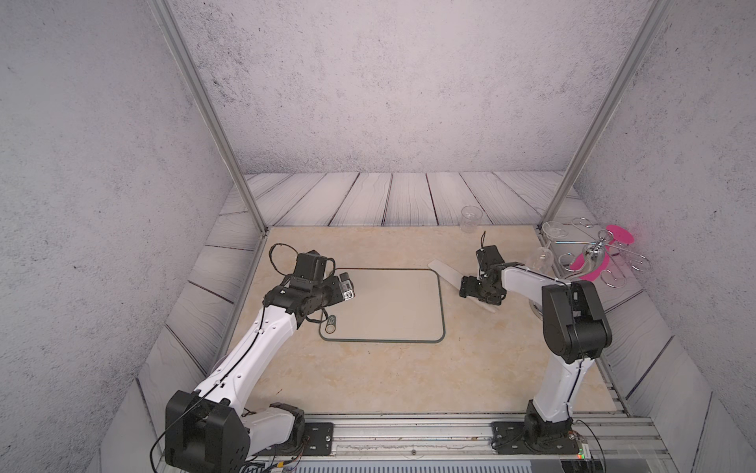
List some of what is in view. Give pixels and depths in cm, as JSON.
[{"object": "metal base rail", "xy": [603, 436], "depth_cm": 75.7}, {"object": "clear plastic measuring cup", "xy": [471, 215], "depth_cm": 122.1}]
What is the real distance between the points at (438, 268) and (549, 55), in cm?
71.0
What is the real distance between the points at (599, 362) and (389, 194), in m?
0.88
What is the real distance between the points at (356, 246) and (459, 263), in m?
0.40
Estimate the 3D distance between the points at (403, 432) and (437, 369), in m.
0.19
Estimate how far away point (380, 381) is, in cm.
84.1
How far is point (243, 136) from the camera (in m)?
0.97
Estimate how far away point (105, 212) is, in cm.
57.5
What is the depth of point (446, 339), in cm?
92.8
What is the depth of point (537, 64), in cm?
82.4
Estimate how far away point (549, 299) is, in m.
0.54
